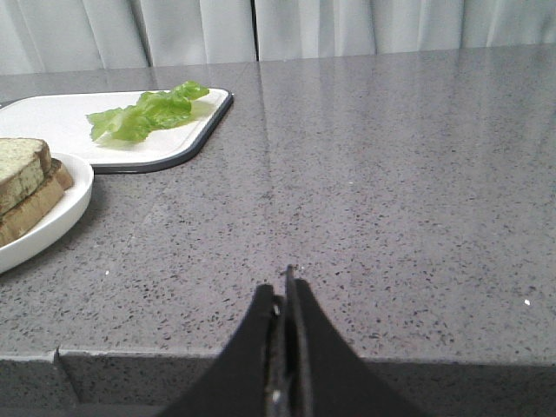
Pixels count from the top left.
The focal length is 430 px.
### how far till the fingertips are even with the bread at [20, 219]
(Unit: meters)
0.168

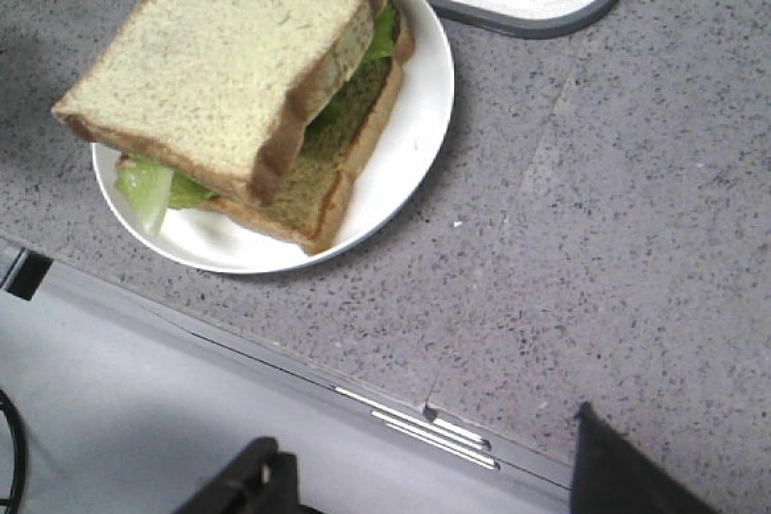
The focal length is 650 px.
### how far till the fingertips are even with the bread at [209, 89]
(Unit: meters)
0.185

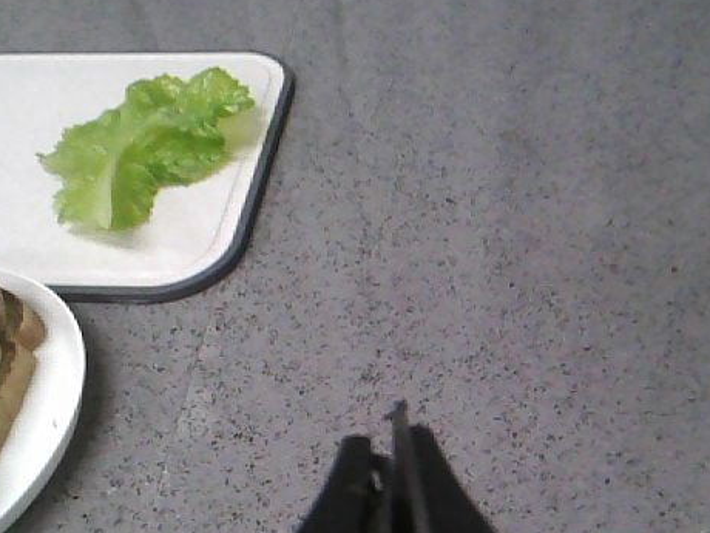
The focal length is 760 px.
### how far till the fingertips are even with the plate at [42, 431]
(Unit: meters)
0.200

